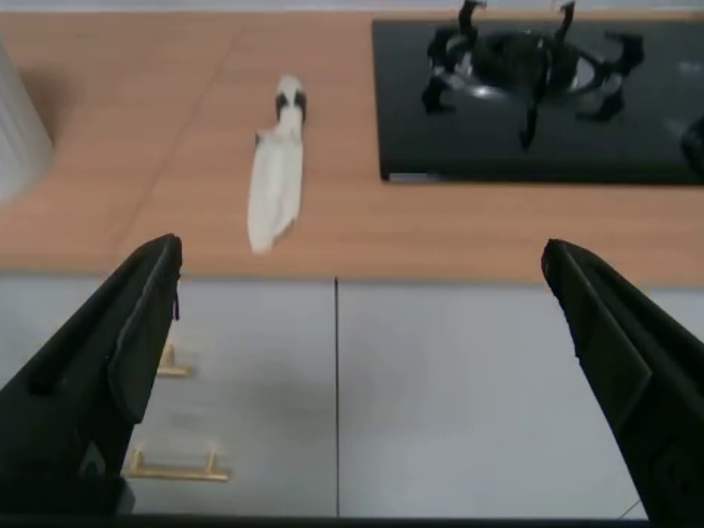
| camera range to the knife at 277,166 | 14.8 in |
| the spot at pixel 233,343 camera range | 15.3 in |
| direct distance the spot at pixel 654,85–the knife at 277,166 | 16.7 in |
